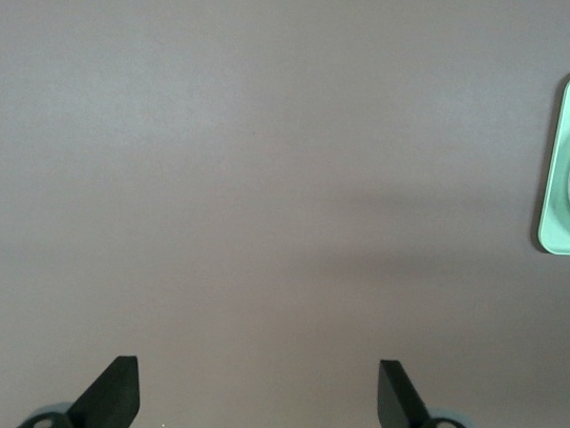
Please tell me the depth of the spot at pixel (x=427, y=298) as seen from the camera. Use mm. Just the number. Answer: 627
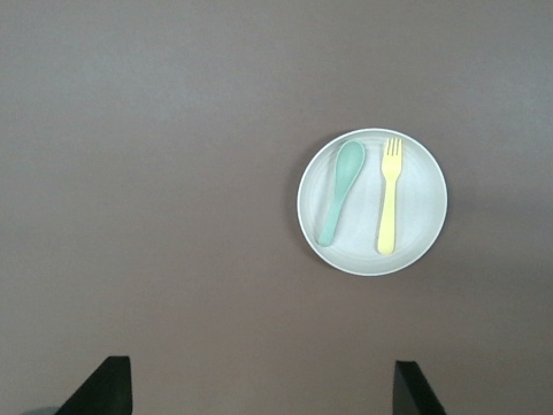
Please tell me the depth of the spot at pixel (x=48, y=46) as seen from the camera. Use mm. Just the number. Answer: 602
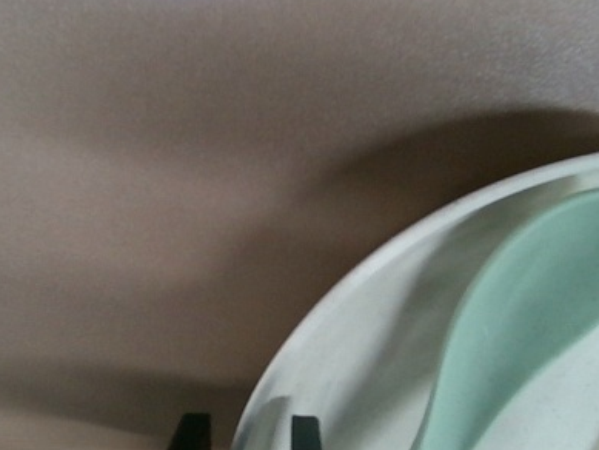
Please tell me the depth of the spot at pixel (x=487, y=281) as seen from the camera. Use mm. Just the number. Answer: 145
